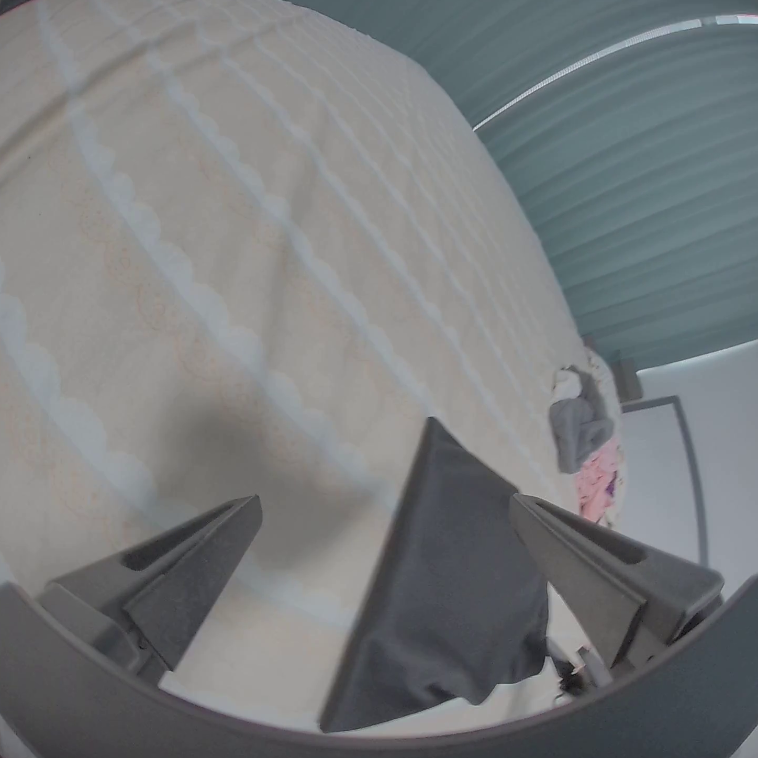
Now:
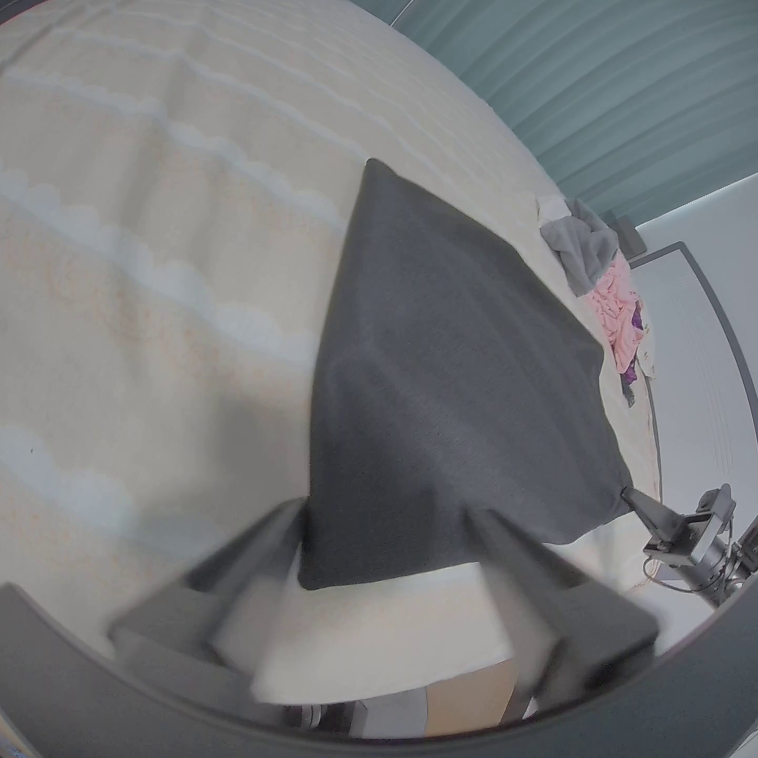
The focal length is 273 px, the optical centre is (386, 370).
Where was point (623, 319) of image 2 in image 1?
[598, 487]
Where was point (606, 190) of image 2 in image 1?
[621, 333]
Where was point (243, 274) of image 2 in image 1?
[325, 569]
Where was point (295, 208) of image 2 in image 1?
[367, 496]
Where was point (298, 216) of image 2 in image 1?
[368, 505]
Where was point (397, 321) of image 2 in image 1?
[415, 590]
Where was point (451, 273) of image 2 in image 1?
[462, 538]
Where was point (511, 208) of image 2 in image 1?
[530, 400]
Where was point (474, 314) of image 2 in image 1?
[467, 564]
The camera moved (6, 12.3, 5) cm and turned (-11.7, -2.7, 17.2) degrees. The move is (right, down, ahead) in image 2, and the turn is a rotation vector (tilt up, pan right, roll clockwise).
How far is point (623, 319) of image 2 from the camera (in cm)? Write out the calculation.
Same point in image 1: (598, 487)
Lens distortion: too large to triangulate
Depth: about 48.4 cm
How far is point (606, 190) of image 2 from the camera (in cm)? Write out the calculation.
Same point in image 1: (621, 333)
Lens distortion: too large to triangulate
Depth: about 109.7 cm
